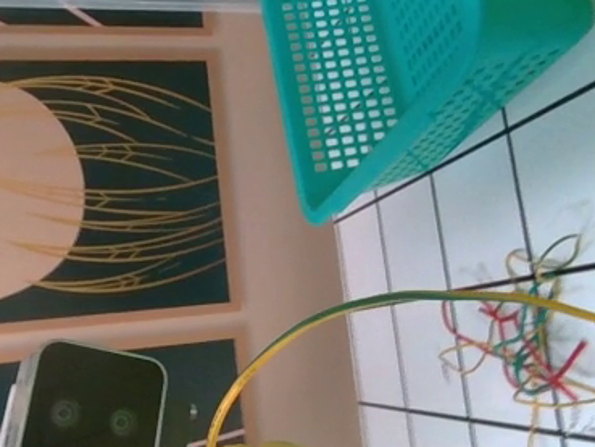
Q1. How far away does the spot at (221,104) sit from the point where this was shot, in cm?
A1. 80.5 cm

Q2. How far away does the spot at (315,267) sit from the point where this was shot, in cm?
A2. 79.4 cm

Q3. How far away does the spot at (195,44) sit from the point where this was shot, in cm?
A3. 81.0 cm

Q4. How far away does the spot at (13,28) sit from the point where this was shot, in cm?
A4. 73.6 cm

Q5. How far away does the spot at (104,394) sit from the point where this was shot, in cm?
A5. 18.7 cm

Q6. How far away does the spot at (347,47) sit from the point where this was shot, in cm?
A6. 57.0 cm

